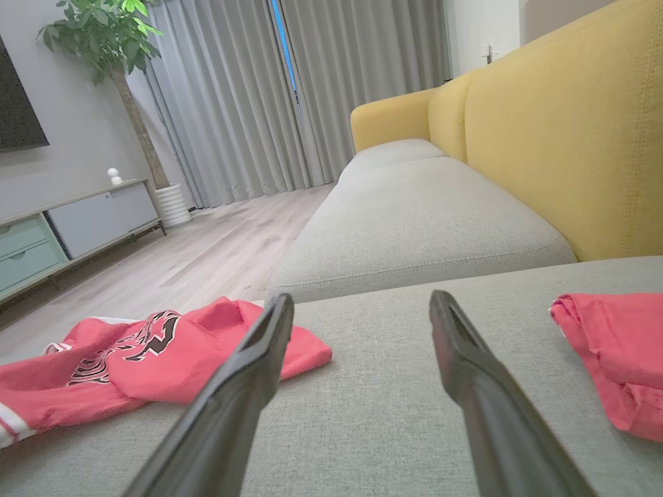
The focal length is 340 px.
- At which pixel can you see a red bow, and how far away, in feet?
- no red bow in view
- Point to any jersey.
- [190, 352]
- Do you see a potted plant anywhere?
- yes
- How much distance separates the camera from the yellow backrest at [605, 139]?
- 1.5 feet
